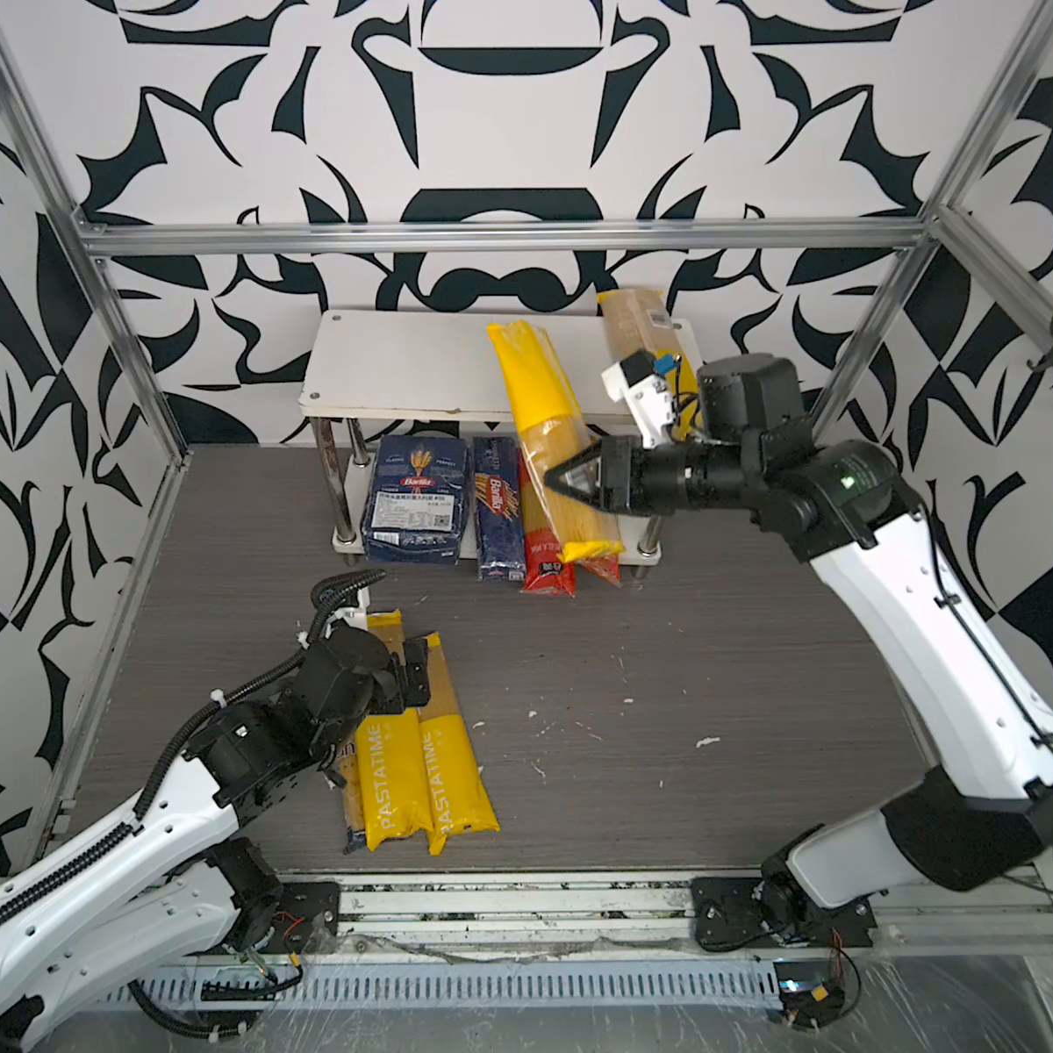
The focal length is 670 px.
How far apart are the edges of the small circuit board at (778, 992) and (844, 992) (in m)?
0.067
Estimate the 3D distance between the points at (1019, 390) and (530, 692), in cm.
71.5
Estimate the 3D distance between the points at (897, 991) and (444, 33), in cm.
117.7
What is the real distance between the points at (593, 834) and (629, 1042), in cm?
19.9
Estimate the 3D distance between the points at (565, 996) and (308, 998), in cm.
27.3
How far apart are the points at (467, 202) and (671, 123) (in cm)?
28.2
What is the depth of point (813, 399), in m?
1.195
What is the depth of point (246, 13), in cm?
76.1
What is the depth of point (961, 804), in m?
0.455
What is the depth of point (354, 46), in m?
0.784
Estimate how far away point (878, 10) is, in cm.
76.2
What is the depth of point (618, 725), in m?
0.908
